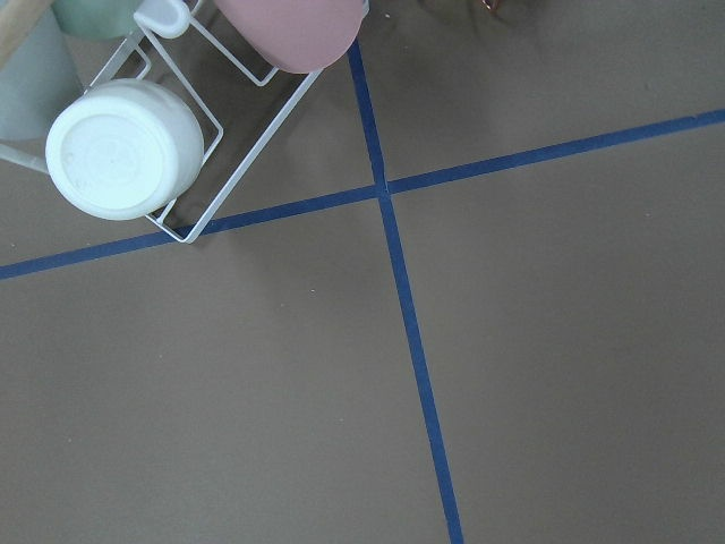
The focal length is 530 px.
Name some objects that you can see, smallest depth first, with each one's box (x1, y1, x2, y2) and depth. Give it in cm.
1. white cup: [46, 79, 204, 220], 24.3 cm
2. white cup: [0, 10, 83, 141], 29.5 cm
3. pink cup: [215, 0, 364, 74], 30.2 cm

